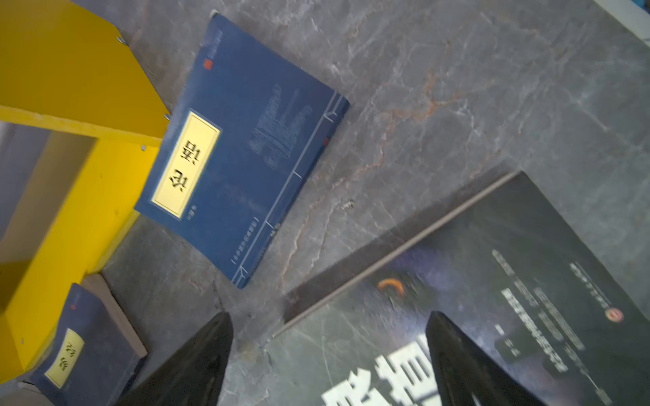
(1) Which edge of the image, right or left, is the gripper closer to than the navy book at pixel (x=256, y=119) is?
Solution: right
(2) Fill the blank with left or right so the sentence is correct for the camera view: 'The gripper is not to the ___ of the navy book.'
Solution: left
